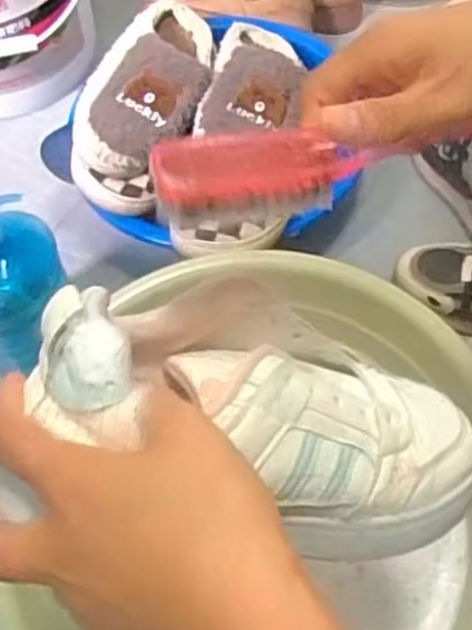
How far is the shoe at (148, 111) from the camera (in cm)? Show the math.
Opposite edges: (184, 5), (94, 206)
Real size across the line of sight ≈ 24.0 cm
Apparent size = √((184 - 94)² + (206 - 5)²) = 220 px
Focal length ≈ 780 px
Distance from the camera = focal length × real size / apparent size = 780 × 24.0 / 220 = 85.1 cm
